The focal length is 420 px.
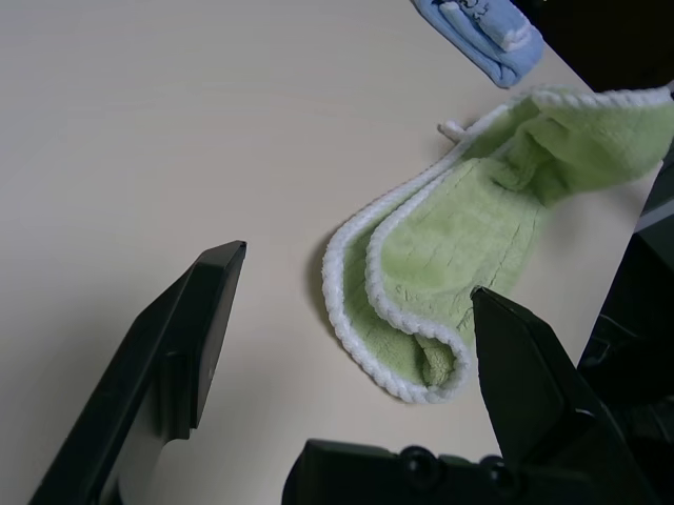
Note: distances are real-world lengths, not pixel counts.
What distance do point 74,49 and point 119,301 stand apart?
6.83 inches

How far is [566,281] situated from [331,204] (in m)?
0.23

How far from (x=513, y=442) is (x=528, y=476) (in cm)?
3.8

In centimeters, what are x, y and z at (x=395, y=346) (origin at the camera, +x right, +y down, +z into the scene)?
(3.3, 5.3, 24.0)

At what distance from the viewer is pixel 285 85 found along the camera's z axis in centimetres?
32.5

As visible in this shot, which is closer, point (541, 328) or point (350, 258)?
point (541, 328)

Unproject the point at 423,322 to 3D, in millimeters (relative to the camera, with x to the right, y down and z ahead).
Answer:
(44, 34, 213)

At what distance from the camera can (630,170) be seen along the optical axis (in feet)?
1.04

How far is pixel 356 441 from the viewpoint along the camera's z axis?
21.4 cm

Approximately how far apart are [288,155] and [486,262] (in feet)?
0.53

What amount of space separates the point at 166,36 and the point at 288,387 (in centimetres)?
25.9

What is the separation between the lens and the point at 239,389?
0.663ft

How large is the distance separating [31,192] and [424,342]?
218 mm

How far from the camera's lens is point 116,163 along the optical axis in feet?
0.76

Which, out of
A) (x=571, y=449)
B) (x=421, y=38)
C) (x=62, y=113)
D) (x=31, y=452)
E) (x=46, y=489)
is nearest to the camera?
(x=46, y=489)

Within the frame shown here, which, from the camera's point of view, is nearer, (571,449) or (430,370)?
(571,449)

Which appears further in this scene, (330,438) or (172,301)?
(330,438)

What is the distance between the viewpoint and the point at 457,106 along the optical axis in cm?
42.8

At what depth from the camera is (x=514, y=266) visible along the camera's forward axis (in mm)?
311

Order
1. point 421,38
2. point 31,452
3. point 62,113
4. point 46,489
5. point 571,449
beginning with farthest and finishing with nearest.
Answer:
point 421,38
point 62,113
point 31,452
point 571,449
point 46,489

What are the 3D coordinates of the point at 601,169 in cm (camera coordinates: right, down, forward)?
(21.2, -6.8, 33.1)

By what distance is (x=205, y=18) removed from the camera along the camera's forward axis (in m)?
0.32

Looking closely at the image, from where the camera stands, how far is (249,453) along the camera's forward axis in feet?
0.62
